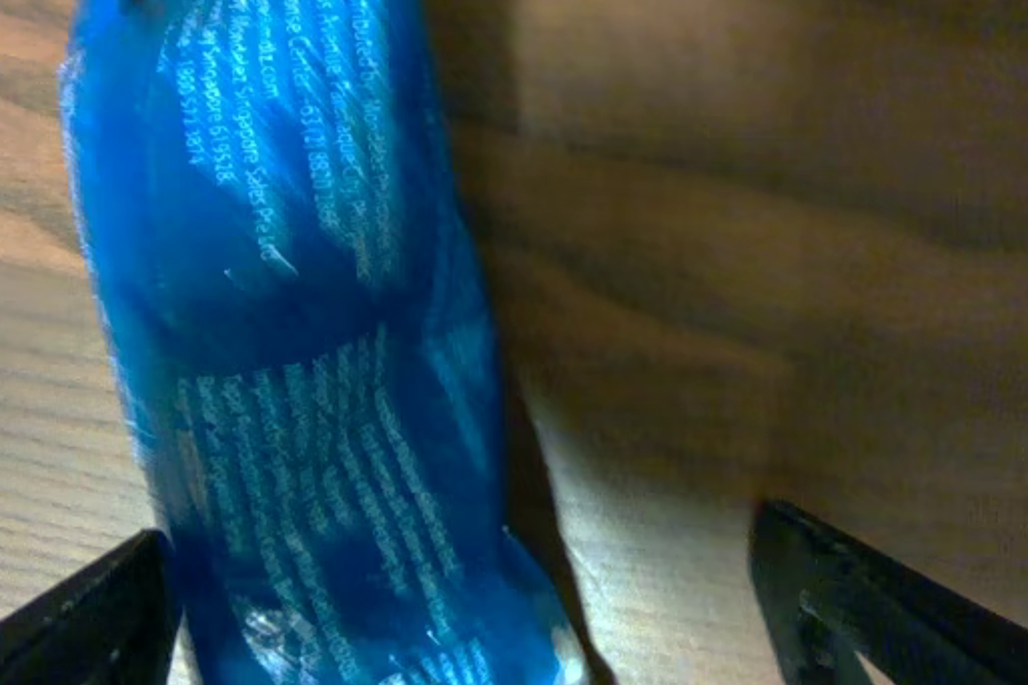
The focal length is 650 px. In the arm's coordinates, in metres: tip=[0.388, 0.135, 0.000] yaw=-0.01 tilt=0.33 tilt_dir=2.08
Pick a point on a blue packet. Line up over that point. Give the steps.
Blue packet: at (281, 253)
Spot straight below the gripper: (445, 576)
Gap right in the picture ≈ -0.018 m
Gap up in the picture ≈ 0.047 m
Picture right, in the arm's axes = (cos(yaw), sin(yaw)) = (cos(-0.01), sin(-0.01)) = (1.000, -0.010)
Picture up, in the arm's axes = (-sin(yaw), cos(yaw)) = (0.010, 1.000)
Move = gap right * picture right + gap up * picture up = -0.018 * (1.000, -0.010) + 0.047 * (0.010, 1.000) = (-0.018, 0.047) m
Goal = tip + move = (0.388, 0.135) + (-0.018, 0.047) = (0.370, 0.182) m
Distance to move = sqrt((-0.018)^2 + 0.047^2) = 0.050 m
Already lined up (within 0.02 m)? 0.050 >= 0.02, so no
